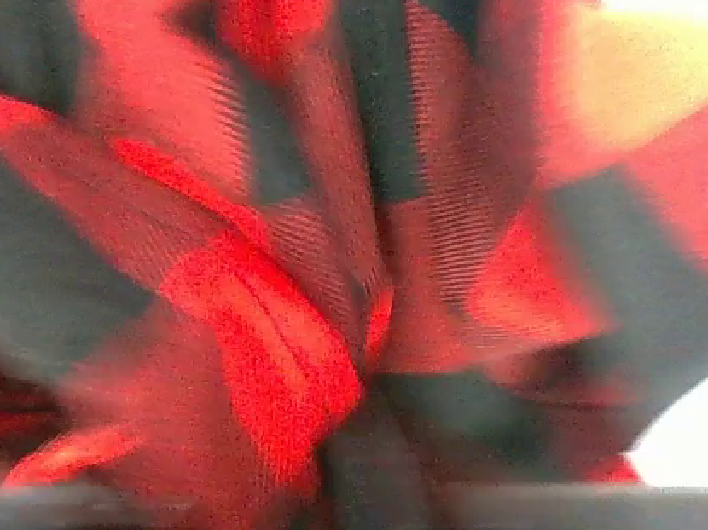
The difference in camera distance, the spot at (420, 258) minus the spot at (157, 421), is 21 mm.
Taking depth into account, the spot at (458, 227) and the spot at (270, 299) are 34 mm apart.
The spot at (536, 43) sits 113 mm from the camera.
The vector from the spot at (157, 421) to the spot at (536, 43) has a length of 84 mm.
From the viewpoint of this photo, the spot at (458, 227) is 113 mm away.
